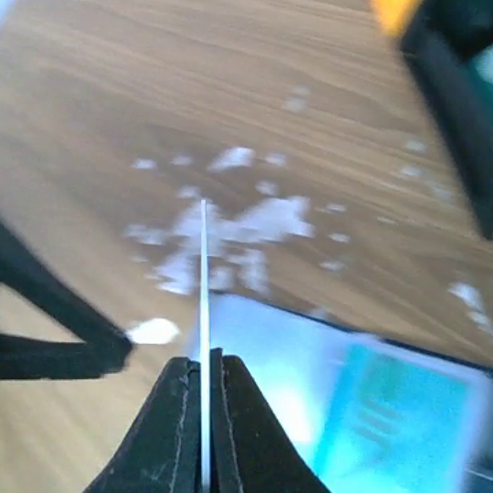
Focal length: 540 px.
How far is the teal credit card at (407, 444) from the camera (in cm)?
21.2
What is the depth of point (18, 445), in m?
0.344
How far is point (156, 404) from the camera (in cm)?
7.4
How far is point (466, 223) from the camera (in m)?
0.254
